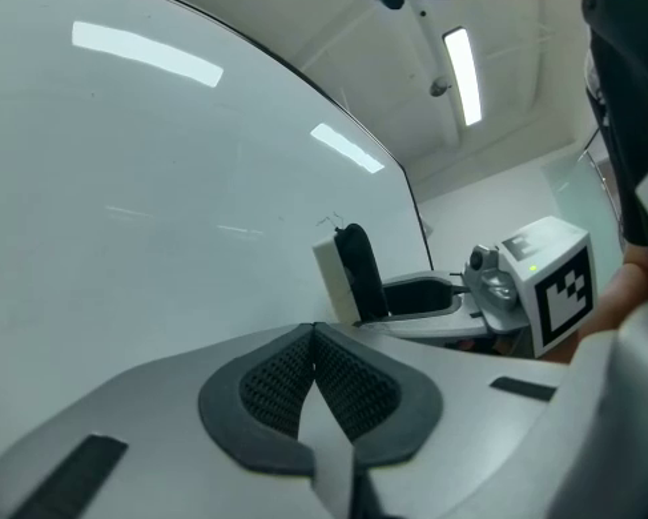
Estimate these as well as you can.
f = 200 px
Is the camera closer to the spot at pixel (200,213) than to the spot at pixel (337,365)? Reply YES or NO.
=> NO.
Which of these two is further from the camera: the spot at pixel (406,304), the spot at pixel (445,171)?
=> The spot at pixel (445,171).
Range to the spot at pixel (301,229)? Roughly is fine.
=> 22 cm.
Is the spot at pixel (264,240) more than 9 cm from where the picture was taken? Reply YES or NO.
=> YES.
